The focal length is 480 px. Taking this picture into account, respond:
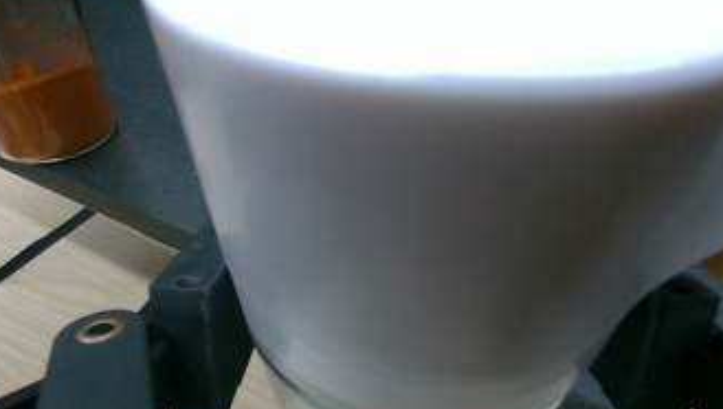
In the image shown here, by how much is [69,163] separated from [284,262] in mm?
214

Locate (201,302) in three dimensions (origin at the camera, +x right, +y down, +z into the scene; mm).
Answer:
(-24, 14, 71)

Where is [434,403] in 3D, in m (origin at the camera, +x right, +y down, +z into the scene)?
(0.010, 0.028, 0.067)

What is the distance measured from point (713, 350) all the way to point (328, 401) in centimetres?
5.8

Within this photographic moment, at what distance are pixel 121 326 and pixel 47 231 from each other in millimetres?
486

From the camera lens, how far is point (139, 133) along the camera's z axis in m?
0.243

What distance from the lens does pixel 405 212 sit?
43 mm

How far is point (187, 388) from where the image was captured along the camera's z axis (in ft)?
0.243

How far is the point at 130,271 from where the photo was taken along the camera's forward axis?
1.418ft

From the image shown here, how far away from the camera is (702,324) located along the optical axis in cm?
6.9

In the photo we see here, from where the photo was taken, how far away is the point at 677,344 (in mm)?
70

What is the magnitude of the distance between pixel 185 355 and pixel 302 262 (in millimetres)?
33

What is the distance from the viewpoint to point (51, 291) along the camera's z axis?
0.415m

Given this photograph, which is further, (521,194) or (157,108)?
(157,108)

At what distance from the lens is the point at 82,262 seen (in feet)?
1.441

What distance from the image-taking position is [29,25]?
0.648 feet

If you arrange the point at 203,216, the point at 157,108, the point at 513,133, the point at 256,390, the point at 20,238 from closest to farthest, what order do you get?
the point at 513,133, the point at 203,216, the point at 157,108, the point at 256,390, the point at 20,238

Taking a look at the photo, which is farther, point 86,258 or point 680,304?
point 86,258

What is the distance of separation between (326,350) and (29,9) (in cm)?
21.2

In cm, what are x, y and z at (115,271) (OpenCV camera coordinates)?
(-22.3, 6.1, 43.2)

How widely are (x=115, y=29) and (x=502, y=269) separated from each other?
36.8cm

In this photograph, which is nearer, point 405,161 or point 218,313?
point 405,161

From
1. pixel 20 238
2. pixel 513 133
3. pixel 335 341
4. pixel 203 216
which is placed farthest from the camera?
pixel 20 238
